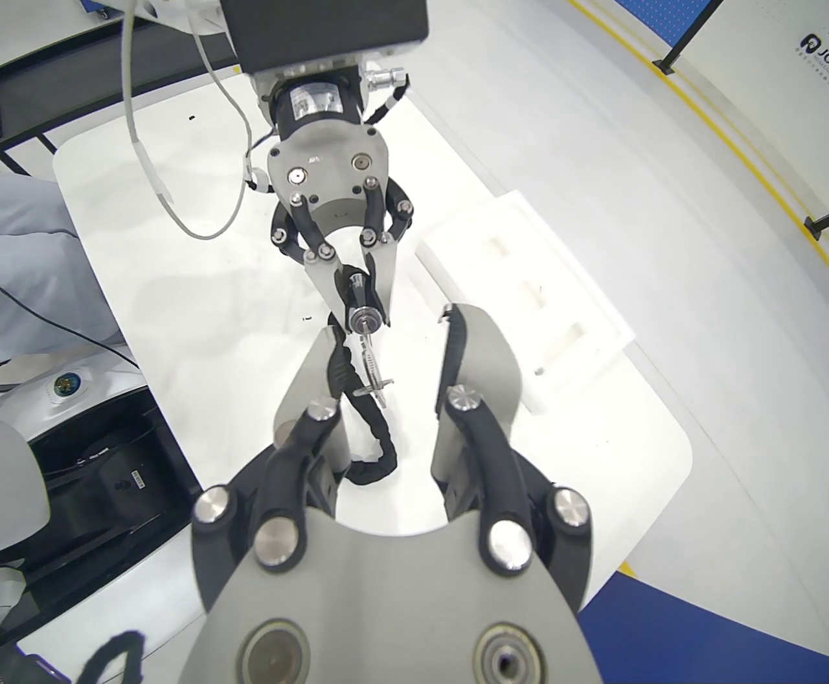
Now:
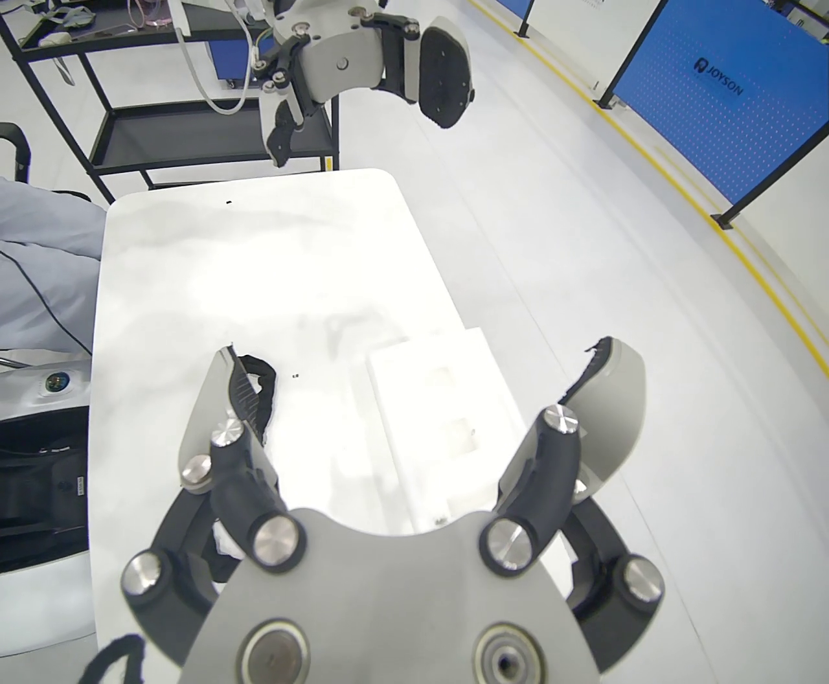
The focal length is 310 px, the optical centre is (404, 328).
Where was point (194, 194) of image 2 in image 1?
[143, 119]
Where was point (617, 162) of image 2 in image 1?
[554, 18]
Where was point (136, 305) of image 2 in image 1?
[139, 258]
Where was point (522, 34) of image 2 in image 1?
out of view
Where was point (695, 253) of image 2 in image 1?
[646, 104]
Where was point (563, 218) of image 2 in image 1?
[516, 89]
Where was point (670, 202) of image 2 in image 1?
[613, 54]
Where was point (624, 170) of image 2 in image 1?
[563, 27]
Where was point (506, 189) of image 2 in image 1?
[451, 68]
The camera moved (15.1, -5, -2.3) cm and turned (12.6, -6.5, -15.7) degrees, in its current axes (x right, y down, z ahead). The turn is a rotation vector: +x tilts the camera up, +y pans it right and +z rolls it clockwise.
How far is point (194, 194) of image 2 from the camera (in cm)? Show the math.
Match in image 1: (143, 119)
Lens distortion: too large to triangulate
Depth ≈ 61.5 cm
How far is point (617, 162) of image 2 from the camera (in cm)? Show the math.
Match in image 1: (554, 18)
Lens distortion: too large to triangulate
Depth ≈ 205.9 cm
